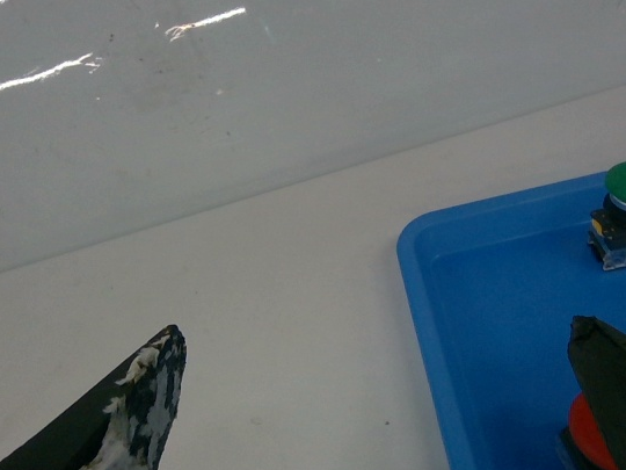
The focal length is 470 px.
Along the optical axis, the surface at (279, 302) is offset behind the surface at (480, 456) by thirteen centimetres.
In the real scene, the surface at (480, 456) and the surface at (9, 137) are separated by fifty centimetres, point to point.
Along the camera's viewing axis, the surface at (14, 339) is forty-five centimetres out.
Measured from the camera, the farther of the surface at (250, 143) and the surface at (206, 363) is the surface at (250, 143).
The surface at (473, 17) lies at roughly forty-five centimetres from the camera.
